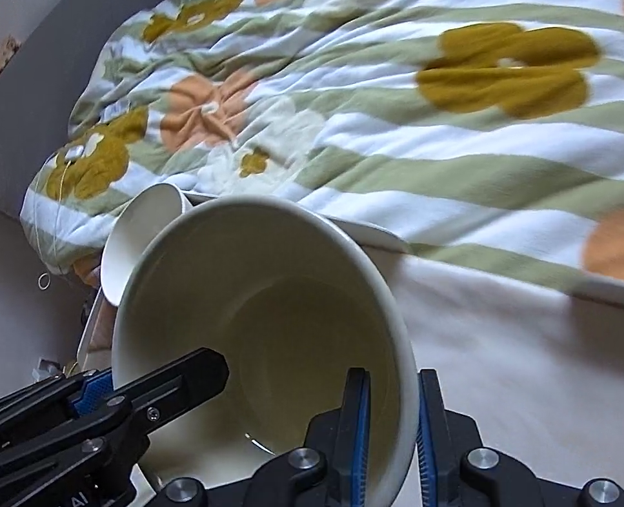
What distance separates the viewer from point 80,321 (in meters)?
1.127

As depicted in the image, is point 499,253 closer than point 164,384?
No

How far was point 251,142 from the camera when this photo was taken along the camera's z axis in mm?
664

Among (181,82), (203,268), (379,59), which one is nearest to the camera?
(203,268)

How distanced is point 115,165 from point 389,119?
0.554 metres

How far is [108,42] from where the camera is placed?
2.933 feet

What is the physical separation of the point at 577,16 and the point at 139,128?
0.856 m

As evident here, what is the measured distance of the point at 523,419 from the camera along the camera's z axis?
0.573 feet

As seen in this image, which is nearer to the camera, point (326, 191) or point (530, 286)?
point (530, 286)

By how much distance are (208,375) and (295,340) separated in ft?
0.121

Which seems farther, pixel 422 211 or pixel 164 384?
pixel 422 211

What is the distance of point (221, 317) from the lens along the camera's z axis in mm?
147

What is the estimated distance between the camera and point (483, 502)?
0.057 metres

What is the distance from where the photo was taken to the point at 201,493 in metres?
0.065

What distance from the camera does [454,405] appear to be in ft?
0.645

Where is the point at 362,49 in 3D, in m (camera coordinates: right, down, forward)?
(0.074, -0.361, 0.630)

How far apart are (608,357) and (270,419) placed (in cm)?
17.6

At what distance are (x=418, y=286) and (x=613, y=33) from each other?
1.875ft

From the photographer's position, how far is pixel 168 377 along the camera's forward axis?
0.112 metres

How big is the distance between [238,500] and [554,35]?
2.192 feet

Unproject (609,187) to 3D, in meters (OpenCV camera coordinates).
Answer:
(0.325, -0.082, 0.347)

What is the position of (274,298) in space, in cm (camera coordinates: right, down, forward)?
(-1.4, 1.7, 14.7)

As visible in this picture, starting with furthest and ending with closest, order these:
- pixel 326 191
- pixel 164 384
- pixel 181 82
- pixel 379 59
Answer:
pixel 181 82
pixel 379 59
pixel 326 191
pixel 164 384
